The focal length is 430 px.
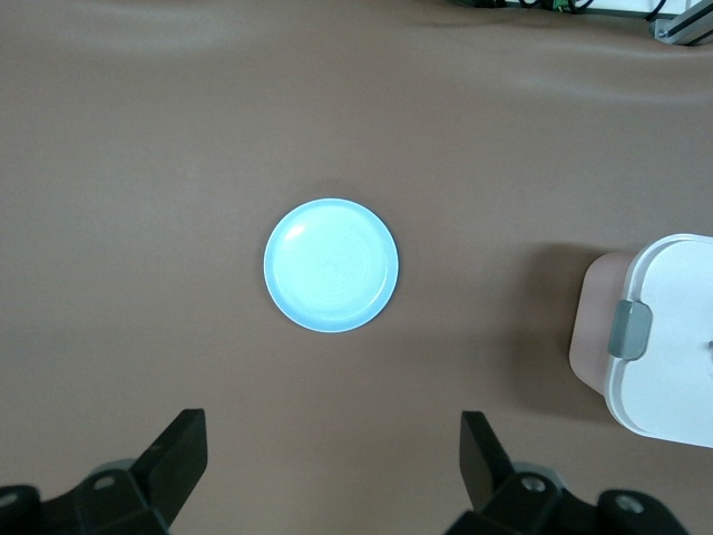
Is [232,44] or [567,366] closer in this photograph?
[232,44]

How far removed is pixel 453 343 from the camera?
632mm

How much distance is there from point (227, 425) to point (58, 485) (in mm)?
259

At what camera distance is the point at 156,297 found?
1.998ft

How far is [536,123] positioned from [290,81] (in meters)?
0.355

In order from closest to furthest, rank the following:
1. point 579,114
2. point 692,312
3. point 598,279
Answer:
point 692,312, point 598,279, point 579,114

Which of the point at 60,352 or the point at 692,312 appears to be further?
the point at 60,352

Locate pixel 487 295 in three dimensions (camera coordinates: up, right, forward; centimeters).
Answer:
(-3.5, 18.6, 63.0)

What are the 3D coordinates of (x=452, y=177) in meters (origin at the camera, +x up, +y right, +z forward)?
(0.135, 0.133, 0.617)

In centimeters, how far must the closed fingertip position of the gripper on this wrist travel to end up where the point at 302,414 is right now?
49.2

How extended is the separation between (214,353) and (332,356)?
169 mm

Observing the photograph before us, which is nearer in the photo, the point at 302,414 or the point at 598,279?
the point at 598,279

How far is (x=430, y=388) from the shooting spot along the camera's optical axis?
0.634m

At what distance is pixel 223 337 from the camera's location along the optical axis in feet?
2.023

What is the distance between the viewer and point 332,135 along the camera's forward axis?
605 mm

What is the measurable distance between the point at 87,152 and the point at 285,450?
19.95 inches

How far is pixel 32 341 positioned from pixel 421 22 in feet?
2.324

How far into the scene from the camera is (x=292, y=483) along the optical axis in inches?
24.98

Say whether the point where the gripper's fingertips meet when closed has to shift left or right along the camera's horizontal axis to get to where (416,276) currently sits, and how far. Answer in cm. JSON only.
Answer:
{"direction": "right", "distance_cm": 9.1}

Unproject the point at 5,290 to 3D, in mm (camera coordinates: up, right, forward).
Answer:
(-26, -497, 599)

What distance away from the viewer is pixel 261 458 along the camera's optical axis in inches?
24.81

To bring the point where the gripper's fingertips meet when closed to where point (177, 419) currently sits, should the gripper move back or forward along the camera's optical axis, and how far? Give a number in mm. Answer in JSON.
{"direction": "back", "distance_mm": 24}

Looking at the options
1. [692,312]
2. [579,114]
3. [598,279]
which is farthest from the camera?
[579,114]

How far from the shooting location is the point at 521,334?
25.01 inches

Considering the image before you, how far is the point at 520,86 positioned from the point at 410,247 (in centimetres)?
27.9

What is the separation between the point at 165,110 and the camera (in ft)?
1.947

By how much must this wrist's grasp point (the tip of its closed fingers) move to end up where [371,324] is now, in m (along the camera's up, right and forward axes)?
(-0.014, 0.027, 0.460)
